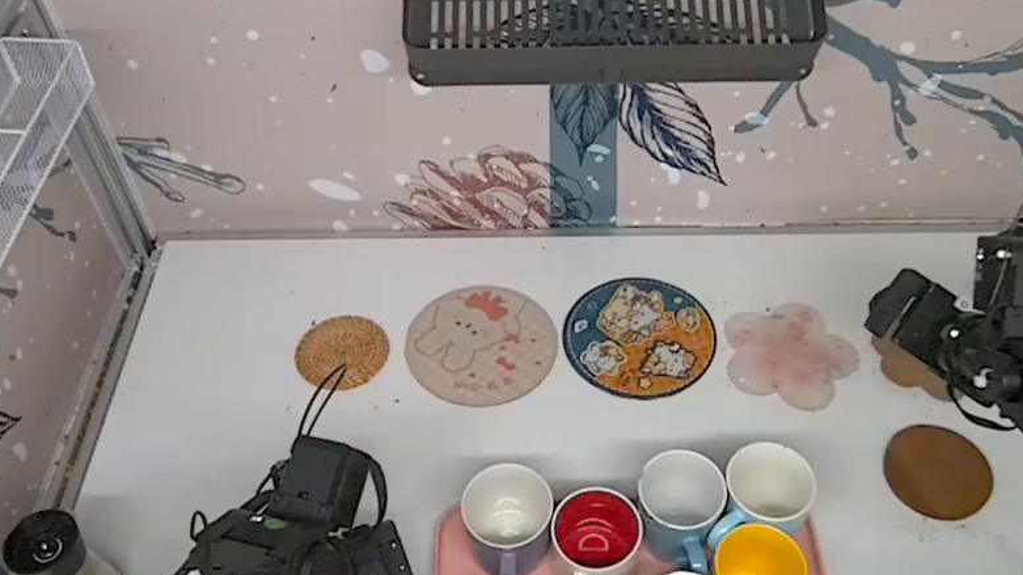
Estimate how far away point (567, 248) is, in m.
1.24
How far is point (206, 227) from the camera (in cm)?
126.7
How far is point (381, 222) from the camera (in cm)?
126.4
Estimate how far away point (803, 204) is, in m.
1.26
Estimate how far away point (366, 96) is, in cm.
112.2
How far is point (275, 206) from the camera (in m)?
1.25
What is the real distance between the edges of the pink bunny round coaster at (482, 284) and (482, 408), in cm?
16.6
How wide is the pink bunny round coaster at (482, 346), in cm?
17.7
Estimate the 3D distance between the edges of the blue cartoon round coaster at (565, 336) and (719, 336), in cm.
18.2
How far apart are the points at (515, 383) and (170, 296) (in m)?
0.46
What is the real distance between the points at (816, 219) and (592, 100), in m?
0.36
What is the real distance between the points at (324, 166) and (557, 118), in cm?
30.2
